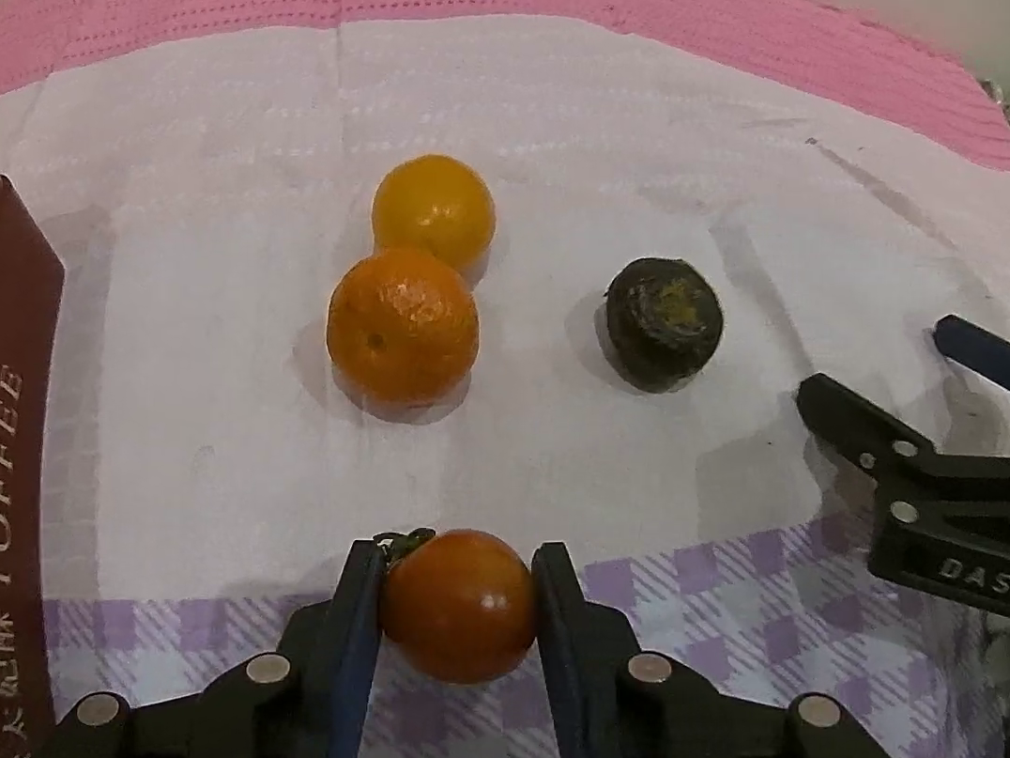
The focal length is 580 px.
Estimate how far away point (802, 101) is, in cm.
25.4
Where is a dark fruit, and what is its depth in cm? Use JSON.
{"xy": [664, 321], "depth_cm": 14.9}
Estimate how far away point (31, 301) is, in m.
0.14
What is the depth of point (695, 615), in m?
0.14
